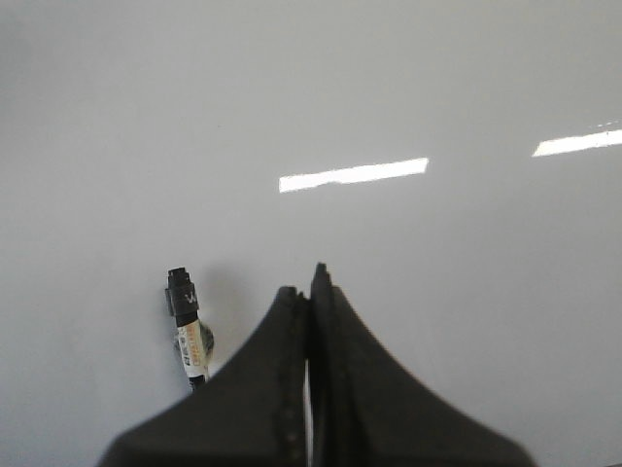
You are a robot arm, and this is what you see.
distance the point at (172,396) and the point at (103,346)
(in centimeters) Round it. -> 7 centimeters
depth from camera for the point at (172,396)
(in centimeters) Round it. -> 38 centimeters
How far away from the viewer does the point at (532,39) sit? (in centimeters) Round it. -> 42 centimeters
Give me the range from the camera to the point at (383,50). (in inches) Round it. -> 16 inches
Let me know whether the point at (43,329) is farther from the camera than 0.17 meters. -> Yep
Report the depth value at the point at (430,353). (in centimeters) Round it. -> 40 centimeters
